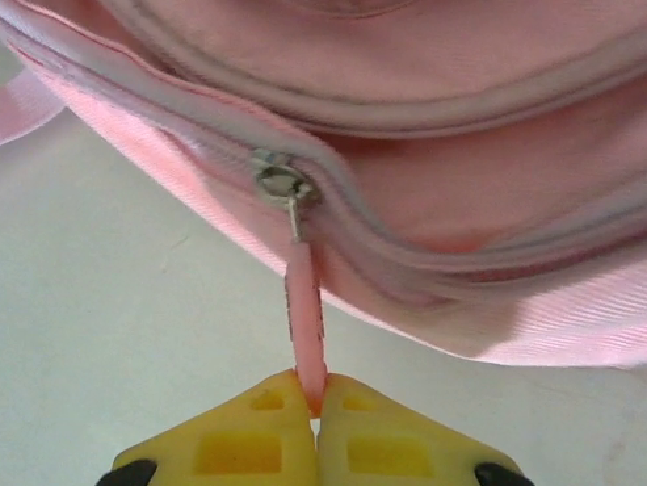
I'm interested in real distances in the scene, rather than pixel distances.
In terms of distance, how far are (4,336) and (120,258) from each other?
0.05 metres

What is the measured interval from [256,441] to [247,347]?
0.259ft

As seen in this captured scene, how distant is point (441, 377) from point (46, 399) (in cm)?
12.1

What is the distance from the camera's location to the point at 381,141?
0.11 meters

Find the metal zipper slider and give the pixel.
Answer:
(281, 183)

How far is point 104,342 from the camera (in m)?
0.16

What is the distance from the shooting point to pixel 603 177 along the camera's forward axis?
95 mm

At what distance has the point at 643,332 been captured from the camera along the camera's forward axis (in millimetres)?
102

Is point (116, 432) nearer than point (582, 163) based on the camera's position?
No

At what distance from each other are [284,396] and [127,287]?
0.319 ft

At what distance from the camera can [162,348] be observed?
0.513ft

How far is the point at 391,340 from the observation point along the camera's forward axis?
0.469 feet

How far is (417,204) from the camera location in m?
0.11

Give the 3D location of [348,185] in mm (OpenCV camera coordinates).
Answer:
(5, -11, 96)

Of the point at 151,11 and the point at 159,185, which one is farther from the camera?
the point at 159,185

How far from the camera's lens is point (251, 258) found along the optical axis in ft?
0.51

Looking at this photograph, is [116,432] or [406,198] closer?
[406,198]

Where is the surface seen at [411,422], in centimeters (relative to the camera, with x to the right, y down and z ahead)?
(1.3, 2.6, 7.6)
